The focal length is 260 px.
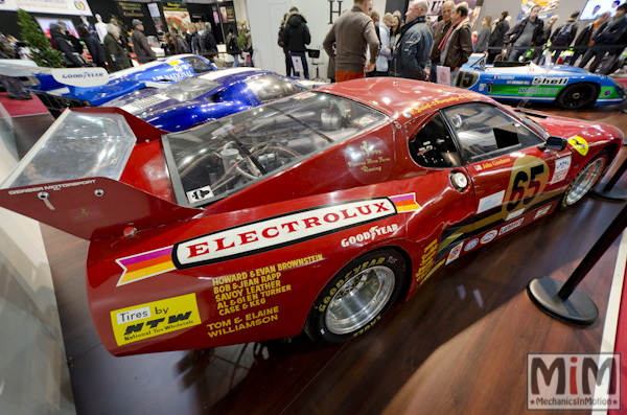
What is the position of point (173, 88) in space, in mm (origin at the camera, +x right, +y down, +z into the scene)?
(-1835, -1567, 3475)

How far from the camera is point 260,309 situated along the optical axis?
3.51 feet

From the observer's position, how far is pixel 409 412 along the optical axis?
4.06ft

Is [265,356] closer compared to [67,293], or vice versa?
[265,356]

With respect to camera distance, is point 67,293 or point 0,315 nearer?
point 0,315

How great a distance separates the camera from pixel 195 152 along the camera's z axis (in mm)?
1489

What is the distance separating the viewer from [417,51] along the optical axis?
378 centimetres

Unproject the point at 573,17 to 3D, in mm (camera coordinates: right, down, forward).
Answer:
(6744, -4939, 6859)

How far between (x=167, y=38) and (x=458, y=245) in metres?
11.9

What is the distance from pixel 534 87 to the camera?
15.9 ft

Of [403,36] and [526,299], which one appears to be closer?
[526,299]

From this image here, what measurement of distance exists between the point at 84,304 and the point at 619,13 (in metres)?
9.55

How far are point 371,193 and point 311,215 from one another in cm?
35

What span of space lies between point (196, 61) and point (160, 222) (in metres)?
5.80

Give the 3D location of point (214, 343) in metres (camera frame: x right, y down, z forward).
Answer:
(-0.40, 0.55, 1.07)

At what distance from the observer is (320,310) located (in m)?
1.23

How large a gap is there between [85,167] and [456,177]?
1.76m

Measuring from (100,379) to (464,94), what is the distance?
2.67m

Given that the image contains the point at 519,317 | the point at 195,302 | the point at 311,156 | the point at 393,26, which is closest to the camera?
the point at 195,302

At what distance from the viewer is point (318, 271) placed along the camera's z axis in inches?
43.3

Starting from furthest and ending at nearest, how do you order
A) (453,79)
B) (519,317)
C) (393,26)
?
1. (393,26)
2. (453,79)
3. (519,317)

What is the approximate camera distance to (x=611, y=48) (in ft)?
18.7

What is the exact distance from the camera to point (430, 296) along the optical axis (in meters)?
1.76
